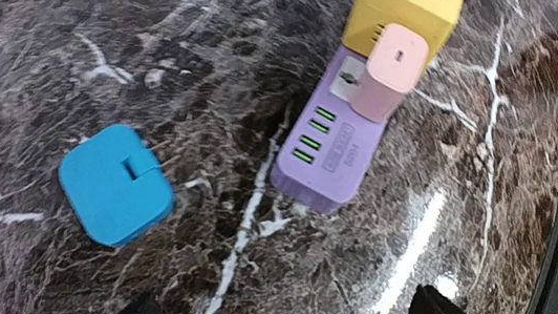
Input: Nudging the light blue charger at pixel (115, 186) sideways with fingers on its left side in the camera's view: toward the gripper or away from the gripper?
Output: toward the gripper
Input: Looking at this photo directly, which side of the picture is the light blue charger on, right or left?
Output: left
